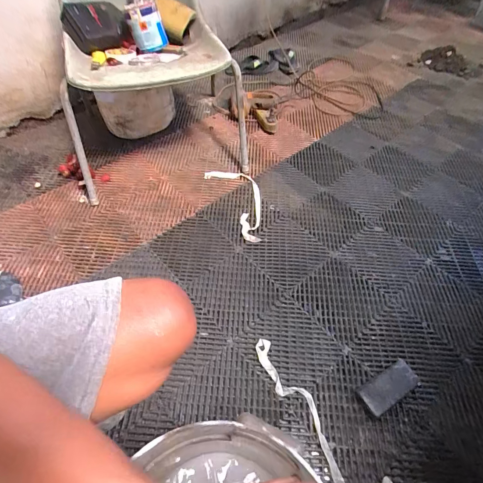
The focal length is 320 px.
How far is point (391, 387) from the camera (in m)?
0.709
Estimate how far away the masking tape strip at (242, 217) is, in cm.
108.5
